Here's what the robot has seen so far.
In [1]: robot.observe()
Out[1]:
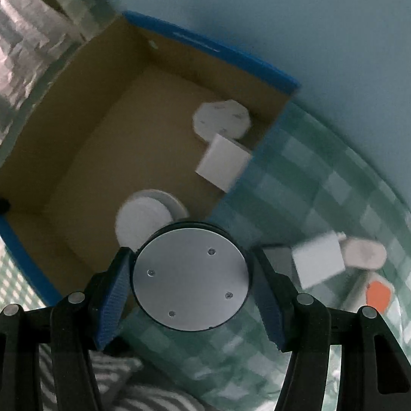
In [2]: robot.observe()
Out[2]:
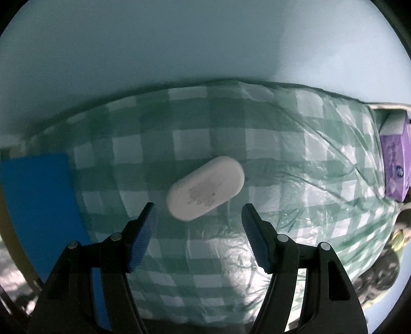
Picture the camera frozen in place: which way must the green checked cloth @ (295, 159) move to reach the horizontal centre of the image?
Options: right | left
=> left
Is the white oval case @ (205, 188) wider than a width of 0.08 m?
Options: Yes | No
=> No
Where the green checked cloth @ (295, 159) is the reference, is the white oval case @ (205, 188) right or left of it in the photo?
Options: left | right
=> left
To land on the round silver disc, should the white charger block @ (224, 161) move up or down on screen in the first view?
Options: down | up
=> down
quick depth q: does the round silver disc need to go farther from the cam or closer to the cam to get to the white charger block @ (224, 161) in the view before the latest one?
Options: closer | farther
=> farther
